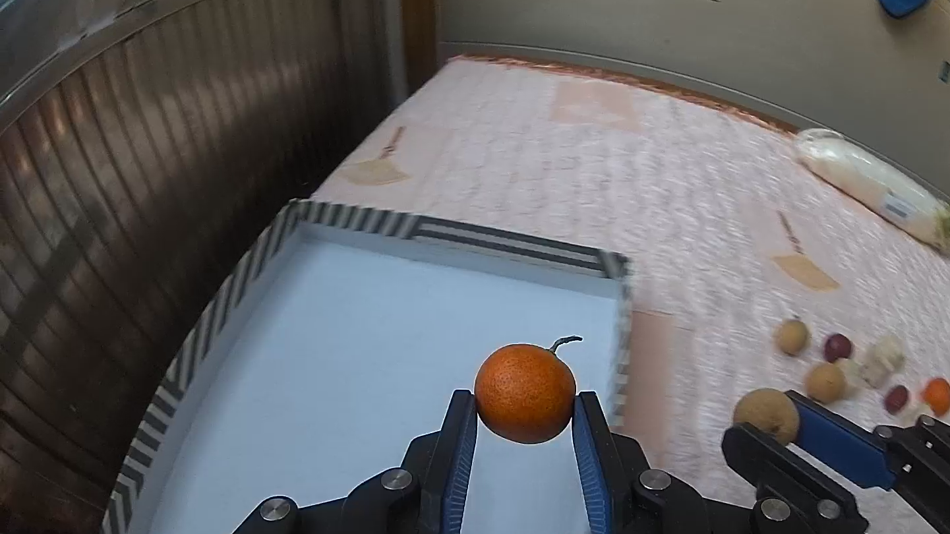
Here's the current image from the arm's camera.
### What's the actual width across the orange?
A) 31 mm
B) 58 mm
A

### Which is farther away in this picture, the tray or the orange?
A) the tray
B) the orange
A

